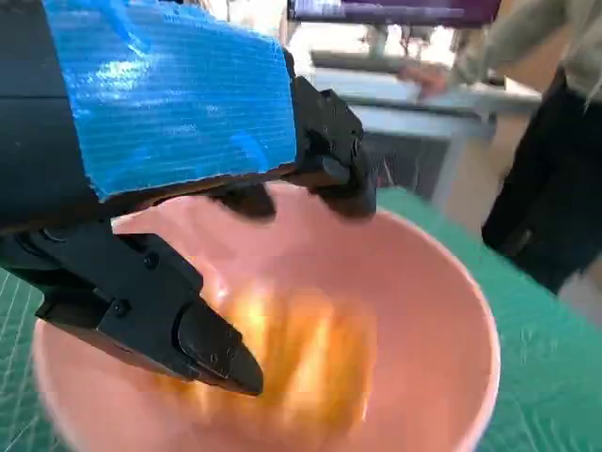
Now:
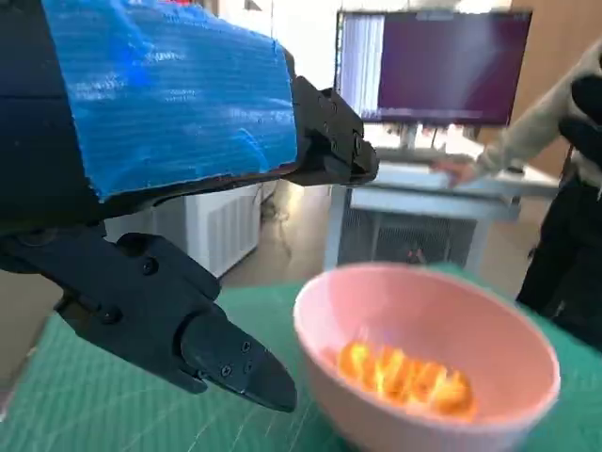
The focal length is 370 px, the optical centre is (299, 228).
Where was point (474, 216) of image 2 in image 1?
[445, 135]
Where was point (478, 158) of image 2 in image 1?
[453, 66]
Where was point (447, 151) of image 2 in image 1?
[419, 57]
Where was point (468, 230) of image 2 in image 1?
[440, 150]
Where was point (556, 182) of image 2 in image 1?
[537, 96]
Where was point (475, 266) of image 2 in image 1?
[444, 192]
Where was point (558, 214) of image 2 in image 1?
[535, 133]
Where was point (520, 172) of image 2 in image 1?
[499, 85]
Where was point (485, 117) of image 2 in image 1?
[467, 16]
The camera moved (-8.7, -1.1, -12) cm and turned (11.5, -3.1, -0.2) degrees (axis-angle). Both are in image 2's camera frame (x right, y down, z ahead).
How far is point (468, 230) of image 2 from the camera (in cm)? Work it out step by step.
Same point in image 1: (440, 150)
Lens distortion: small
Corrected for the turn = (440, 150) rotated by (-11.5, 3.1, 0.2) degrees = (460, 225)
Shift in x = 460 - 468 = -8 px, too small to triangulate
Depth ≈ 138.7 cm
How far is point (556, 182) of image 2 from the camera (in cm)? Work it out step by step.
Same point in image 1: (537, 96)
Lens distortion: small
Corrected for the turn = (537, 96) rotated by (-11.5, 3.1, 0.2) degrees = (554, 173)
Shift in y = 173 - 182 = -9 px, too small to triangulate
Depth ≈ 112.8 cm
